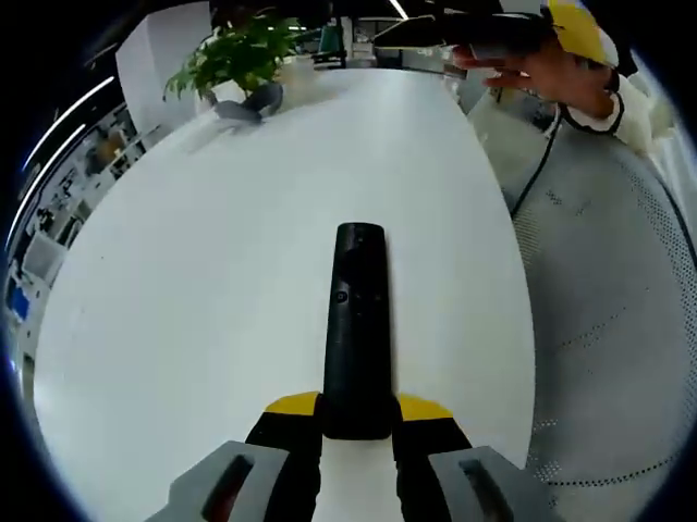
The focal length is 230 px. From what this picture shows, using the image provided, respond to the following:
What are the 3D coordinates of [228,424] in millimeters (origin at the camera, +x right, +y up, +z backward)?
(-91, -100, -115)

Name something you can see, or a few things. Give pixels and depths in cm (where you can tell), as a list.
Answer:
- black remote (356, 326): 12.9 cm
- mesh chair (610, 326)

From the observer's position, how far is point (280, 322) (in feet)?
0.513

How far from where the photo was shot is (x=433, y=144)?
29.4 centimetres

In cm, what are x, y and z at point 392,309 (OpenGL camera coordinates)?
(2.2, -2.1, -16.1)

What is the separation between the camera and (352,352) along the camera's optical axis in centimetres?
12.2

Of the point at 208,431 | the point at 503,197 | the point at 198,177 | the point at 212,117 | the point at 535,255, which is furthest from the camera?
the point at 212,117

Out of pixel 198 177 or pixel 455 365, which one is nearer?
pixel 455 365

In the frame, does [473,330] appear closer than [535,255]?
Yes

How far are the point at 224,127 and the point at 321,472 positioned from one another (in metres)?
0.678

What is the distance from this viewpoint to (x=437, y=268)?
17.7 centimetres

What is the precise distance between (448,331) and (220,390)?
0.168 meters

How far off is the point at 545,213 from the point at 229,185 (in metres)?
0.385

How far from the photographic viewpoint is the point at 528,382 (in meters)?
0.124

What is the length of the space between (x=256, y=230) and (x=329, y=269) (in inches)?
3.59

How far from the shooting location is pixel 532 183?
7.74 inches

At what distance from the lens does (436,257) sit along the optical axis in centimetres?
18.3

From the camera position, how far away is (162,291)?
170 mm
